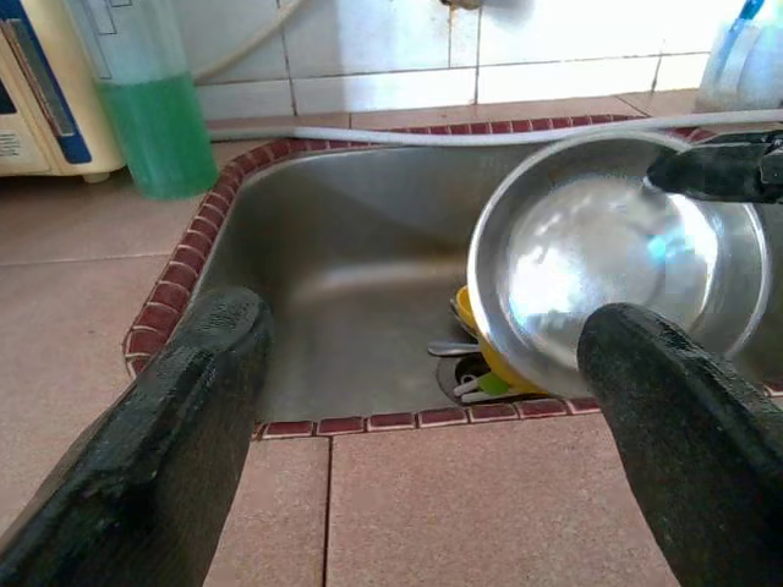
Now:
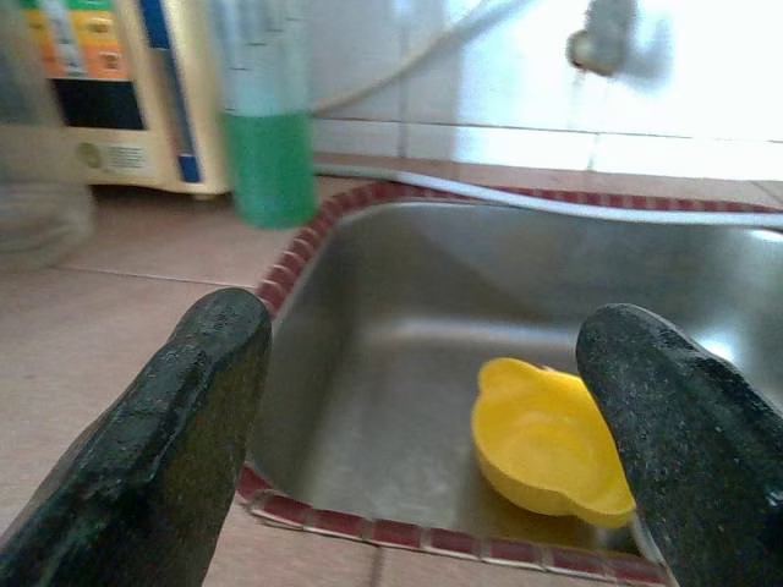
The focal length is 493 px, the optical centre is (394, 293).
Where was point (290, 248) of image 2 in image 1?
[200, 214]
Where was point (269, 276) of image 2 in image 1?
[184, 242]
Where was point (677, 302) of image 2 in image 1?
hidden
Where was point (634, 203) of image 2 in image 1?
[518, 127]
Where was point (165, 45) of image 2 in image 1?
[21, 16]
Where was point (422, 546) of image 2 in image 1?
[368, 427]
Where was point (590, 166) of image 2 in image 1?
[474, 99]
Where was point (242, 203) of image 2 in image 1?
[139, 176]
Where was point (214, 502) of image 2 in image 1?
on the gripper
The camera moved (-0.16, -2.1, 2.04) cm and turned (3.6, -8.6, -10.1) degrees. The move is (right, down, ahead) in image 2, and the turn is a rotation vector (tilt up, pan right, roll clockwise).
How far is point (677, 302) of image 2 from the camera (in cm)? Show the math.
Same point in image 1: hidden, so can't triangulate
Depth by eye ≈ 44.4 cm
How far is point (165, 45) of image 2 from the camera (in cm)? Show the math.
Same point in image 1: (21, 16)
Lens distortion: small
Without the rotation = (21, 16) rotated by (-3.6, 8.6, 10.1) degrees = (179, 29)
Shift in y = 29 − 45 = -16 px
Pixels from centre = 29 − 293 = -264 px
Depth = (focal length × move down − pixels from centre × move ahead) ÷ shift = (493 × (-2.1) − (-264) × 2.04) ÷ (-16) = (-1035.3 − (-538.56)) ÷ (-16) = -496.74 ÷ (-16) = 31.0 cm
